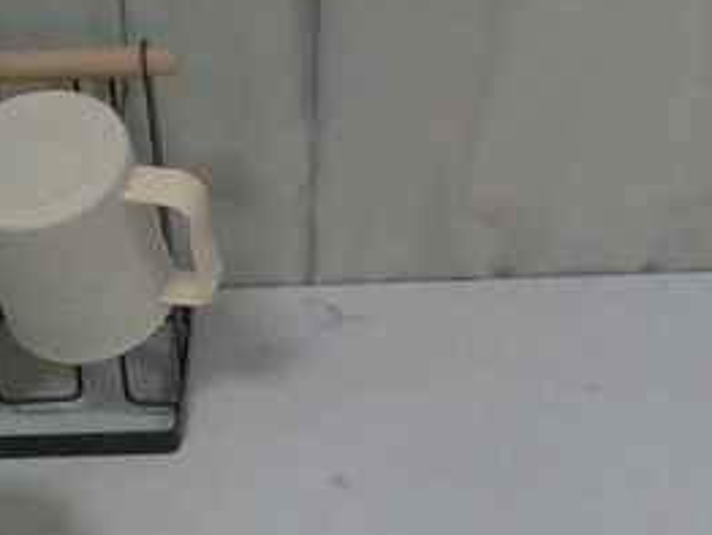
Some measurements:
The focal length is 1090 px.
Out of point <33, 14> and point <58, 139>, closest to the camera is point <58, 139>.
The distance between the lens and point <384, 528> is 47 centimeters.
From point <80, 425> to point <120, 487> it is 5 centimeters.
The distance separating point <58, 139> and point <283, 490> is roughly 19 centimeters.
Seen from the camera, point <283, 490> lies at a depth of 49 centimeters.
